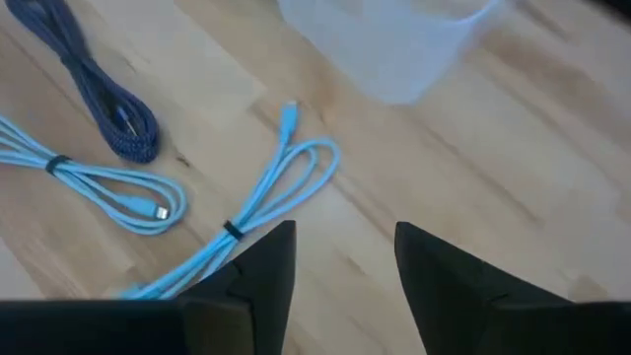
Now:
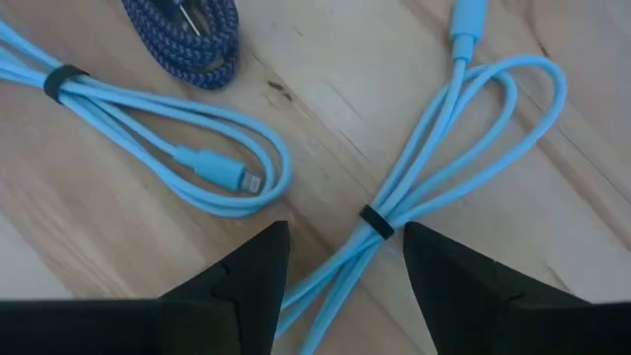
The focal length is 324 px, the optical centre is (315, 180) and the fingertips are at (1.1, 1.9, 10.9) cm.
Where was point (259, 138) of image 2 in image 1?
[168, 188]
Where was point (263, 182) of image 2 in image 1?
[169, 212]
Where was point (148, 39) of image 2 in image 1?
[108, 139]
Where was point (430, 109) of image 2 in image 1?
[265, 168]
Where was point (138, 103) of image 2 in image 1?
[99, 172]
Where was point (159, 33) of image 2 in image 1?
[113, 135]
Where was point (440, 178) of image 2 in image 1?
[270, 205]
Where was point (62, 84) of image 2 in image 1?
[56, 165]
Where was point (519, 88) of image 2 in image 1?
[316, 154]
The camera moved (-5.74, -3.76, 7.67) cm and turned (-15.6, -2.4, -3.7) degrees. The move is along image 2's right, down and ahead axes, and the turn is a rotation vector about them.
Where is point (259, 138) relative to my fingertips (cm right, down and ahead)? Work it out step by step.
Same point in image 1: (168, 188)
Lens distortion: small
With the camera's turn undone = (168, 188) rotated by (15.6, 2.4, 3.7) degrees = (182, 89)
Parallax in x = 182 - 259 = -77 px
Pixels from centre = 182 - 315 = -133 px
Depth = (focal length * move right - pixels from centre * move ahead) / parallax = (324 * (-5.74) - (-133) * 7.67) / (-77) = (-1859.76 - (-1020.11)) / (-77) = -839.65 / (-77) = 10.9 cm
Right of the camera = (x - centre x) * depth / focal length = (259 - 315) * 10.9 / 324 = -1.9 cm
Down from the camera = (y - centre y) * depth / focal length = (138 - 180) * 10.9 / 324 = -1.4 cm
From the fingertips = (right, down, depth) - fingertips = (-1.9, -1.4, 10.9) - (1.1, 1.9, 10.9) = (-3.0, -3.3, 0.0) cm
Between the fingers? no
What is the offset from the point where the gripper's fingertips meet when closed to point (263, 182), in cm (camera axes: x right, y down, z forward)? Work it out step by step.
Same point in image 1: (169, 212)
Lens distortion: small
With the camera's turn undone = (169, 212) rotated by (15.6, 2.4, 3.7) degrees = (184, 114)
Parallax in x = 184 - 263 = -79 px
Pixels from centre = 184 - 315 = -131 px
Depth = (focal length * move right - pixels from centre * move ahead) / parallax = (324 * (-5.74) - (-131) * 7.67) / (-79) = (-1859.76 - (-1004.77)) / (-79) = -854.99 / (-79) = 10.8 cm
Right of the camera = (x - centre x) * depth / focal length = (263 - 315) * 10.8 / 324 = -1.7 cm
Down from the camera = (y - centre y) * depth / focal length = (182 - 180) * 10.8 / 324 = 0.1 cm
From the fingertips = (right, down, depth) - fingertips = (-1.7, 0.1, 10.8) - (1.1, 1.9, 10.9) = (-2.8, -1.8, -0.1) cm
Between the fingers? maybe
